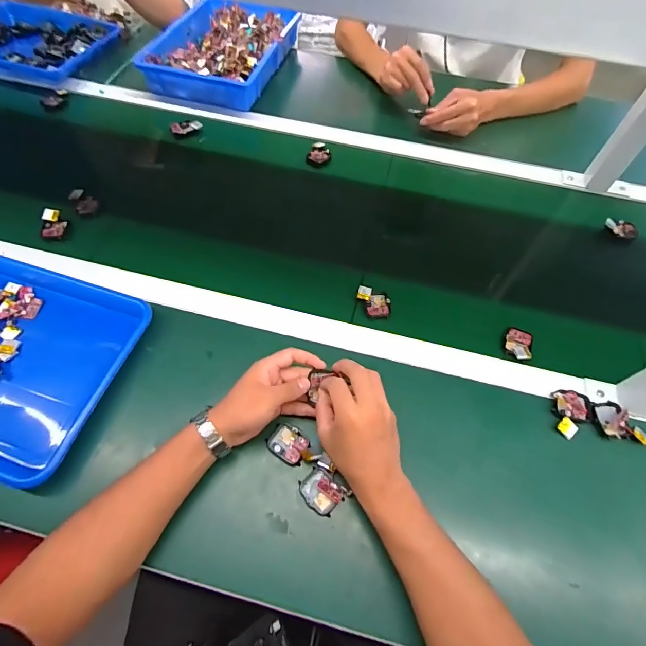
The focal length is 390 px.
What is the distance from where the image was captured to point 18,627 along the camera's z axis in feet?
1.04

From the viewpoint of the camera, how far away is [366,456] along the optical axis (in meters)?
0.38

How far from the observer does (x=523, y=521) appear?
46.8cm

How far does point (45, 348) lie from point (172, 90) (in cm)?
55.9

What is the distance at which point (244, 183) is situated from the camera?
2.560 ft

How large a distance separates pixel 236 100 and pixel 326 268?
1.249ft

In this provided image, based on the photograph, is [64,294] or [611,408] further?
[64,294]

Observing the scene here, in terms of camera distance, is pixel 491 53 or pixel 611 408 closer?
pixel 611 408

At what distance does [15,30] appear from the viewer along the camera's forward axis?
837 millimetres

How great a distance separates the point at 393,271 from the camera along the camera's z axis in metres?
0.91

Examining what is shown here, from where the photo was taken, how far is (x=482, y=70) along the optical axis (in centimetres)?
93.5

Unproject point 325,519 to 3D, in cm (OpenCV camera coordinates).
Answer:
(0.3, 21.5, 42.6)

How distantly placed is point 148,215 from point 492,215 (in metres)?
0.69

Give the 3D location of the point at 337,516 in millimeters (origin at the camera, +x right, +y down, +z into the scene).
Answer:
(16, 213, 428)

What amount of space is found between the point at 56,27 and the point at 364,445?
3.678 ft

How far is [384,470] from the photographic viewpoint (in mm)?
394

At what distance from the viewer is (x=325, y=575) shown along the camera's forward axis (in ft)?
1.32

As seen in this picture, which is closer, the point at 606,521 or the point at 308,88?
the point at 606,521

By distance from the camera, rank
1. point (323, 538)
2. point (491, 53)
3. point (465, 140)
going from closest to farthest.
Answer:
point (323, 538) < point (465, 140) < point (491, 53)

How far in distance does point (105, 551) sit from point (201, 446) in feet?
0.40

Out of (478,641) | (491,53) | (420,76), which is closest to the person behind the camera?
(478,641)

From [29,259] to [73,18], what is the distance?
0.67m

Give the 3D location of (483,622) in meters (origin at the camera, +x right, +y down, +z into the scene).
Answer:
(0.134, 0.249, 0.325)
